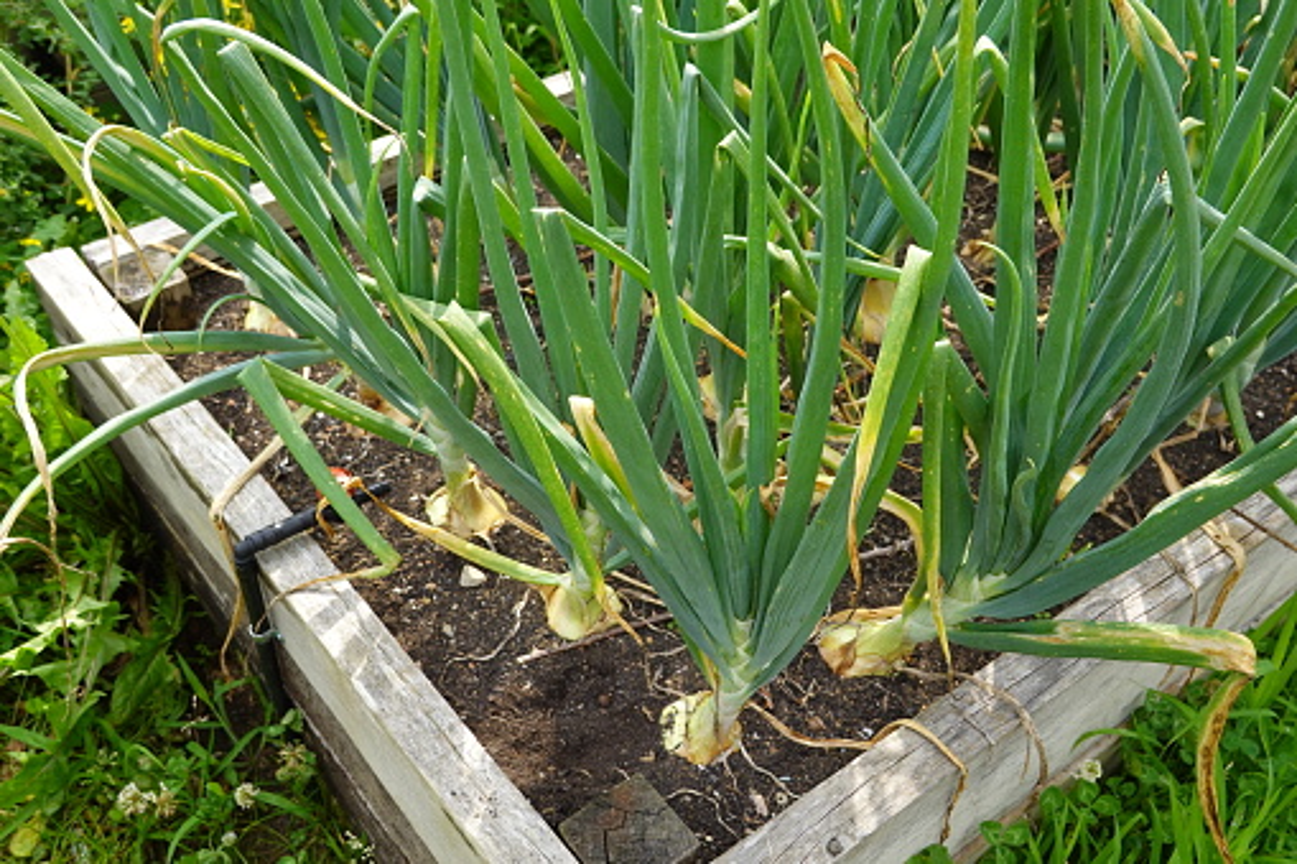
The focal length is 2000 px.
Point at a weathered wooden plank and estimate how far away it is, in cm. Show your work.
Pixel: (174, 235)
Opposite edges: (98, 271), (566, 82)
Span in the image = √((566 - 98)² + (271 - 82)²) = 505 px
True span ≈ 80.0 cm
Distance from the camera = focal length · true span / span in the image = 2000 · 80.0 / 505 = 316.8 cm
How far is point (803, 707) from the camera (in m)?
2.660
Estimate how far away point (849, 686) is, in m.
2.684
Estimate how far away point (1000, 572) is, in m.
2.470
